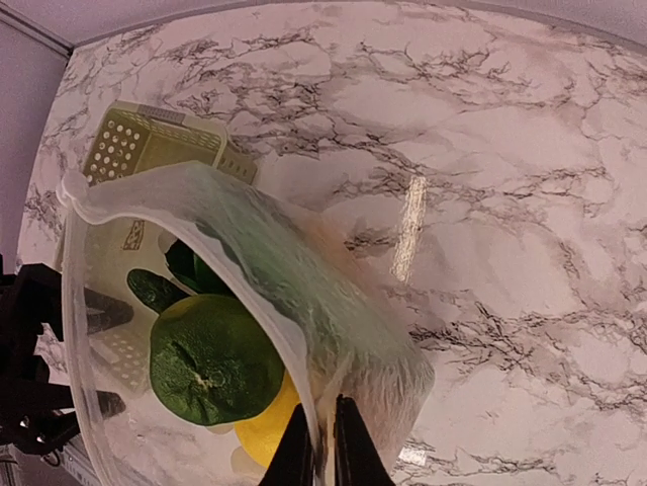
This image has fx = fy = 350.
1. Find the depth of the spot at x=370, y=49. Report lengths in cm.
approximately 35.6 cm
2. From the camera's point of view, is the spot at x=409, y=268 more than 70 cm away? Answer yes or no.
no
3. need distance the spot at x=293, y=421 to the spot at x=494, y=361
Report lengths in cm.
approximately 28.2 cm
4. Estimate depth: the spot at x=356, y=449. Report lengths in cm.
approximately 6.8 cm
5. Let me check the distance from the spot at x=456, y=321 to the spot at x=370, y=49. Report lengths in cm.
approximately 30.7 cm
